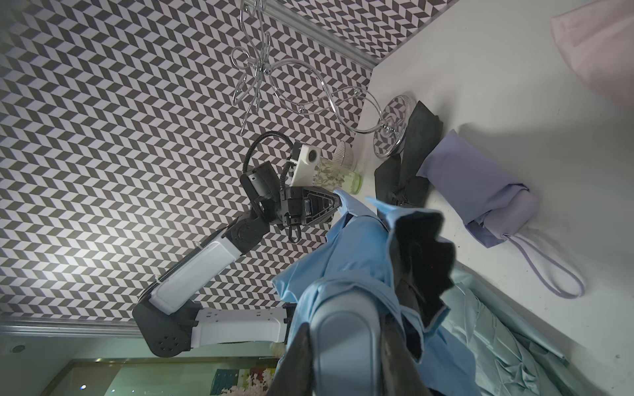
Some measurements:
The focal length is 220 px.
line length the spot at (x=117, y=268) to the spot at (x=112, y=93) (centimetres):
46.8
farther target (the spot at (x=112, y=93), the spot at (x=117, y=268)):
spot at (x=117, y=268)
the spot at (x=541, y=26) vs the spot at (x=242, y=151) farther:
spot at (x=242, y=151)
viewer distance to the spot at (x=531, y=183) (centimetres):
24.2
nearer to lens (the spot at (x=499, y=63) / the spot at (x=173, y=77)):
spot at (x=499, y=63)
